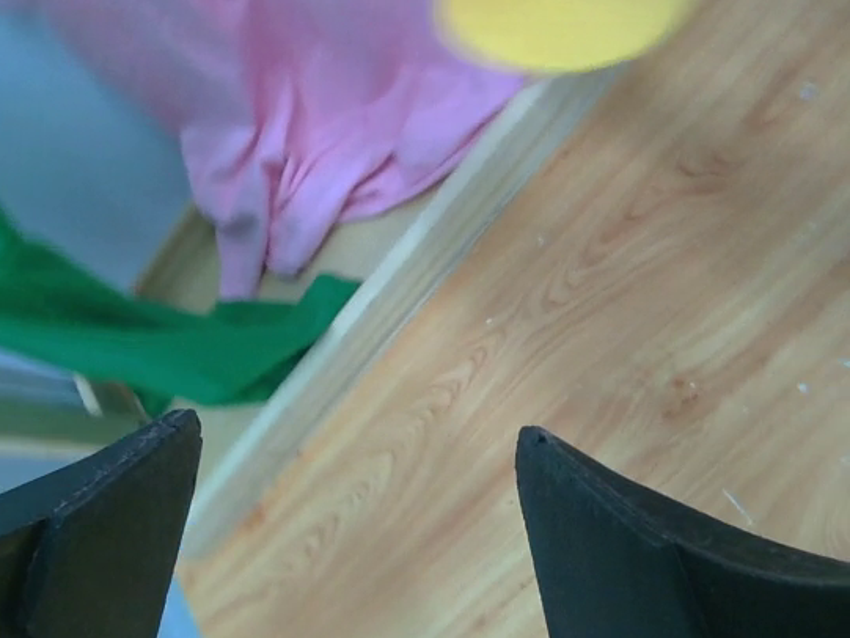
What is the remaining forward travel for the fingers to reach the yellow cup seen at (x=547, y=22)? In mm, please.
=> The gripper's remaining advance to be level with the yellow cup seen at (x=547, y=22) is 105 millimeters.
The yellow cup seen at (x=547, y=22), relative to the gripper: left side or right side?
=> To reach the yellow cup seen at (x=547, y=22), the hand has to go right.
